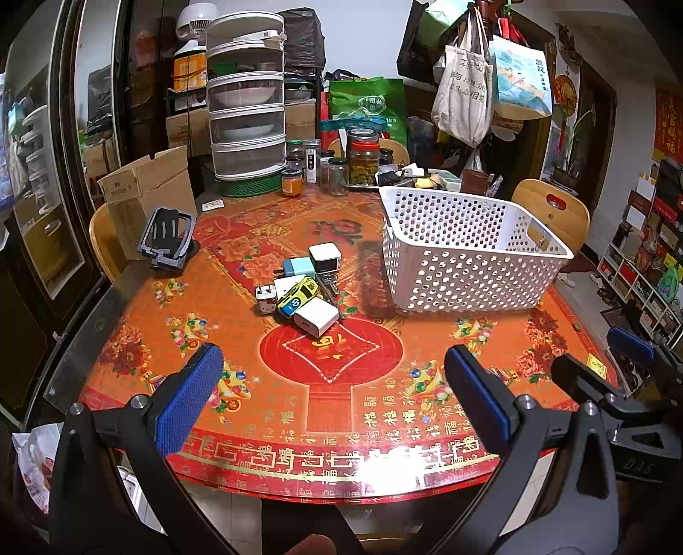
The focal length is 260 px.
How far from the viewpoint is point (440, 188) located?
0.79 m

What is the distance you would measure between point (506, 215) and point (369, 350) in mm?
401

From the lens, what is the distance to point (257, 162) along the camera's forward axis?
0.72 meters

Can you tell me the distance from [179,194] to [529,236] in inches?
30.12

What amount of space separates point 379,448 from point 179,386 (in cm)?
22.5

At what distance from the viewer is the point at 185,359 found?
11.57 inches

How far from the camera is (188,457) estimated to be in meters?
0.19

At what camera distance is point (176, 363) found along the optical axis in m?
0.29

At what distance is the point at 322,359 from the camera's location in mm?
311

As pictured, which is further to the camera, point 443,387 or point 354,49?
point 354,49

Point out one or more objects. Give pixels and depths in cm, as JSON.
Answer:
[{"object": "bare-looking white basket", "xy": [465, 273], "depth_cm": 30.4}]

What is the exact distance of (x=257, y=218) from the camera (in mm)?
628

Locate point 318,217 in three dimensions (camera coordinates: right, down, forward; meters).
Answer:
(-0.037, -0.125, 0.635)

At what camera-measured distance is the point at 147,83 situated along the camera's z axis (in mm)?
776

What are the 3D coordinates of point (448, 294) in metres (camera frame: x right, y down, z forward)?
(0.155, 0.035, 0.329)

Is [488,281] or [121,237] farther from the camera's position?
[121,237]

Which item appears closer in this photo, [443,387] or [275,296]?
[443,387]

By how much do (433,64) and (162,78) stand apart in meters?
1.30
